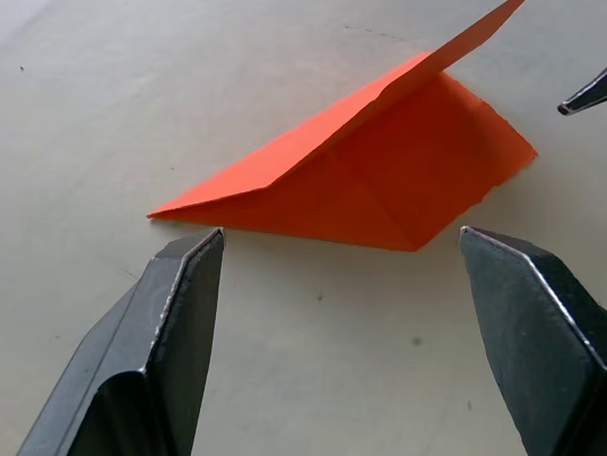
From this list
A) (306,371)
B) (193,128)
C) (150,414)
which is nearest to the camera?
(150,414)

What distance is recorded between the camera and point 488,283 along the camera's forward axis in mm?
87

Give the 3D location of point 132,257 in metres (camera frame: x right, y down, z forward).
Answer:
(-0.064, 0.011, 0.167)

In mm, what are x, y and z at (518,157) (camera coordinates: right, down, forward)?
(92, -30, 188)

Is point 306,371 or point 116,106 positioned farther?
point 116,106

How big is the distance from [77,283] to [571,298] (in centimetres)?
15.6

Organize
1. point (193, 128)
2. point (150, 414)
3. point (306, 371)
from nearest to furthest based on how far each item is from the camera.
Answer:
point (150, 414) → point (306, 371) → point (193, 128)

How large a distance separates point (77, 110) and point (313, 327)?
0.139 metres

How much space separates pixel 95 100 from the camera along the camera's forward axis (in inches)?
7.74

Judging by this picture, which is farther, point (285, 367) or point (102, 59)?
point (102, 59)

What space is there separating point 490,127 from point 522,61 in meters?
0.046

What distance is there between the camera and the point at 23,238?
0.169m

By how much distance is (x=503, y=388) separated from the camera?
81mm

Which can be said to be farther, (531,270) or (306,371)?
(306,371)

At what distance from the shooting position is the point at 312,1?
0.739ft

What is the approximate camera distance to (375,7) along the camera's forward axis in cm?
22.5

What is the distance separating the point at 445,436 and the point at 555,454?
0.087 meters

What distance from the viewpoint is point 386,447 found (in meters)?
0.144

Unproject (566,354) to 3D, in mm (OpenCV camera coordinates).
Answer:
(37, 18, 62)

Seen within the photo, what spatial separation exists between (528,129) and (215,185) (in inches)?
5.46

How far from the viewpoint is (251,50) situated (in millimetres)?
211

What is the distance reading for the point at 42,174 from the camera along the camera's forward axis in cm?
18.0

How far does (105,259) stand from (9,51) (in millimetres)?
122
